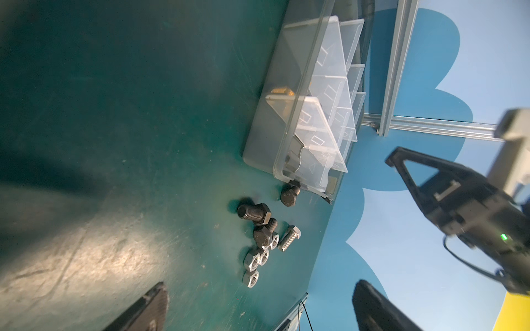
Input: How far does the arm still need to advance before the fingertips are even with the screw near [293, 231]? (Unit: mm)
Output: 201
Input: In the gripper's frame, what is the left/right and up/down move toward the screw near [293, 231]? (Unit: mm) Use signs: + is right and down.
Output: (59, 159)
